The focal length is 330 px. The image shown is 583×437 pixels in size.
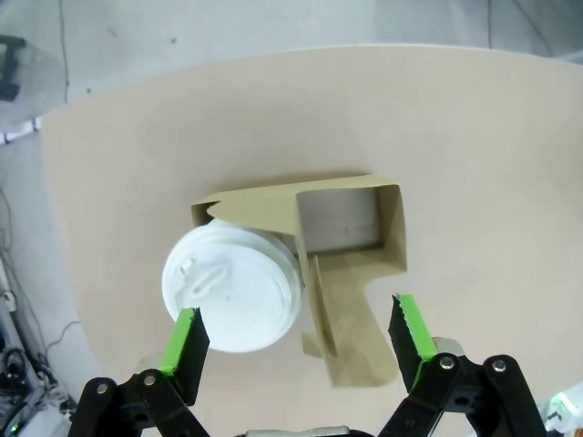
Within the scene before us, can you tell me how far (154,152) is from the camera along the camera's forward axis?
351mm

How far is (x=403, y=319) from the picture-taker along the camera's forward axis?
0.122 m

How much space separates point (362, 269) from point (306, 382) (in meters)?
0.181

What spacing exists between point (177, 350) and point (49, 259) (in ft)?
5.167

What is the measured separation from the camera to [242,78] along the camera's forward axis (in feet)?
1.103

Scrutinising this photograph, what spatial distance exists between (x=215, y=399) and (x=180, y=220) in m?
0.254

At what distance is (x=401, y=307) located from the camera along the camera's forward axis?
12.8 centimetres

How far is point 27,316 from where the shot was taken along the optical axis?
4.282 ft

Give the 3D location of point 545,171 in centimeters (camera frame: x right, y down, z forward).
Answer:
(34.6, -7.1, 35.2)

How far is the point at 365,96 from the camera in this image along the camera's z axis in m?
0.341

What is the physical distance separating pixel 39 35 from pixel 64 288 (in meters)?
1.221

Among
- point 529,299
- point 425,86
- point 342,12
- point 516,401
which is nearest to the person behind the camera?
point 516,401

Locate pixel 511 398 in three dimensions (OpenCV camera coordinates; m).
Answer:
(0.066, 0.053, 0.073)

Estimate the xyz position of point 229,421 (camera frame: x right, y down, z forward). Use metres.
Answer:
(-0.090, 0.288, 0.417)

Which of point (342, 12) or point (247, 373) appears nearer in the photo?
point (247, 373)

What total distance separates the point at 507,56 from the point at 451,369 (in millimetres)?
422

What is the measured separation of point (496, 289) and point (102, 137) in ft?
1.776

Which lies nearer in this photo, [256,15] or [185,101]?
[185,101]

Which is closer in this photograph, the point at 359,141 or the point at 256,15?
the point at 359,141

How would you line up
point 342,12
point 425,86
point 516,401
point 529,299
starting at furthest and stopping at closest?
point 342,12, point 529,299, point 425,86, point 516,401

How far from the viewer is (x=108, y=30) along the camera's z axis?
42.33 inches

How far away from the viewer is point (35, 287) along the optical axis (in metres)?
1.275

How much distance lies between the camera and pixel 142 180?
35.7 cm
